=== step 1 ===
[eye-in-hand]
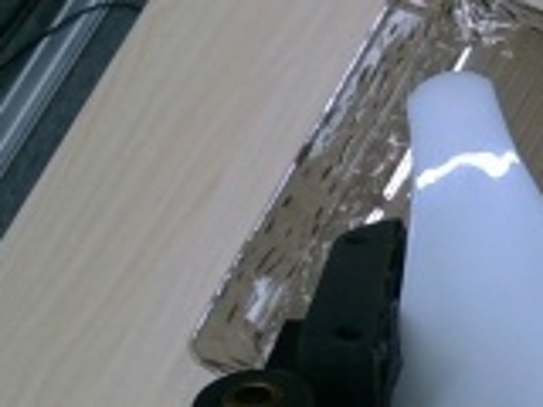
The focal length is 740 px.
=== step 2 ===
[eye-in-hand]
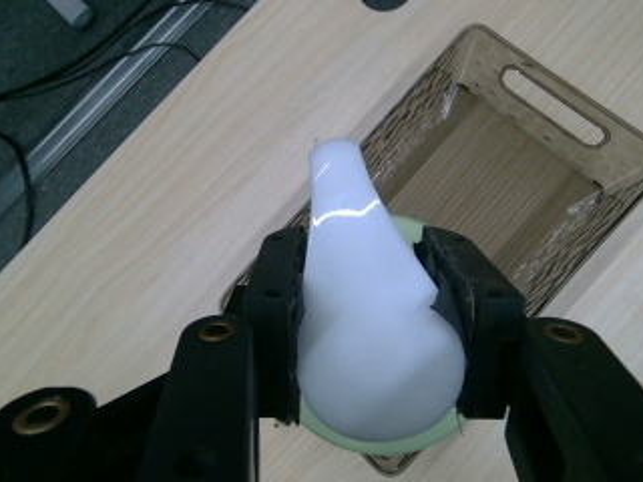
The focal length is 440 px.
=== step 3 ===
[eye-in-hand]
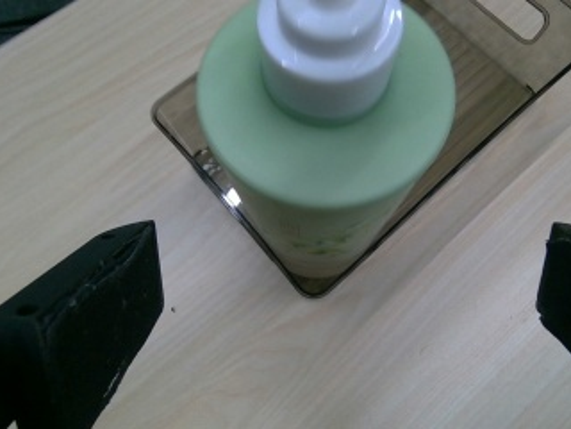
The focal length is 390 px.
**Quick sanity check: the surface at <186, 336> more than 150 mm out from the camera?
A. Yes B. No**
A

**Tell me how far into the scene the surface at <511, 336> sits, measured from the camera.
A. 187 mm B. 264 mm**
B

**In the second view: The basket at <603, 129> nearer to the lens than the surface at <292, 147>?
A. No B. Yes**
B

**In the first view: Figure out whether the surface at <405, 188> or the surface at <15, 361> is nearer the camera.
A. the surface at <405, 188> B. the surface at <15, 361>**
A

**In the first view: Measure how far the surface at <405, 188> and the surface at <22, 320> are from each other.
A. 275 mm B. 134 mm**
A

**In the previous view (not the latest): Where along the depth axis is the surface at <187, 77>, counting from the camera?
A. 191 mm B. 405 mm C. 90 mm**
B

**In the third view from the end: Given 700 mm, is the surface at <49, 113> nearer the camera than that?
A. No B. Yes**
A

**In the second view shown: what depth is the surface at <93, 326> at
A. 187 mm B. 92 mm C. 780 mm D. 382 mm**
D

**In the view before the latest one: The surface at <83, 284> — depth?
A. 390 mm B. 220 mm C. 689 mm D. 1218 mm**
A

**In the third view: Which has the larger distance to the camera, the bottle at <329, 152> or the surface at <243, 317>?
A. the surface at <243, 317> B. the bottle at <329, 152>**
A

